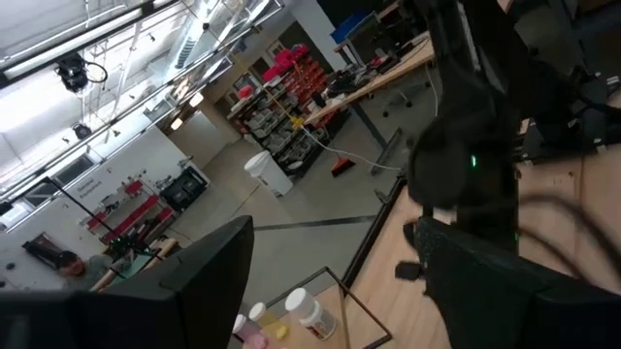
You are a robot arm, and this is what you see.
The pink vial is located 0.42 m from the end effector's fingertips.
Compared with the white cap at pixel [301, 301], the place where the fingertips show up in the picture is higher.
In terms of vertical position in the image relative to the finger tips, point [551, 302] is further down.
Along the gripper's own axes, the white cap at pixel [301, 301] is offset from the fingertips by 0.02 m to the left, 0.22 m down and 0.22 m forward.
